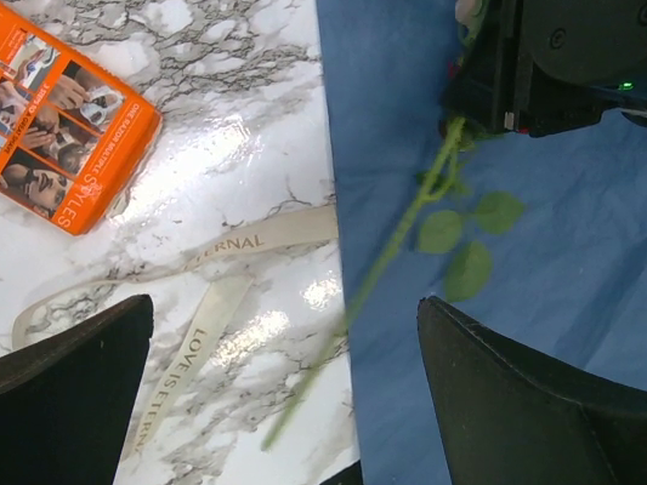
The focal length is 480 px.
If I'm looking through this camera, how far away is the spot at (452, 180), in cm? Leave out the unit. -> 36.2
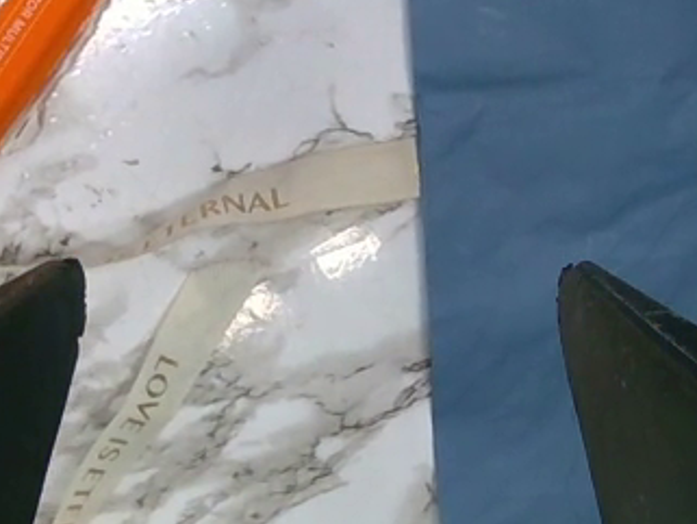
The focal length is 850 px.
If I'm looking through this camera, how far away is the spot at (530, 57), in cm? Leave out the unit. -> 34.7
